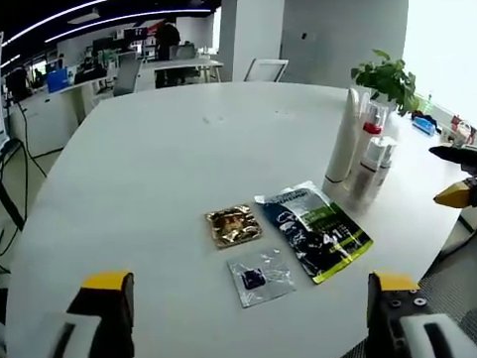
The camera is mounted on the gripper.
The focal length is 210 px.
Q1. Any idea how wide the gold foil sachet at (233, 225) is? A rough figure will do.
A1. The gold foil sachet at (233, 225): about 6 cm.

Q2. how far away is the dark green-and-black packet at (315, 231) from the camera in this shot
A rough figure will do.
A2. I'd say 27 cm.

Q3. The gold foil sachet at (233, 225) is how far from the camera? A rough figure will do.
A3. It's about 28 cm away.

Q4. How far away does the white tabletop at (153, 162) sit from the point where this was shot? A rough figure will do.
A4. I'd say 39 cm.

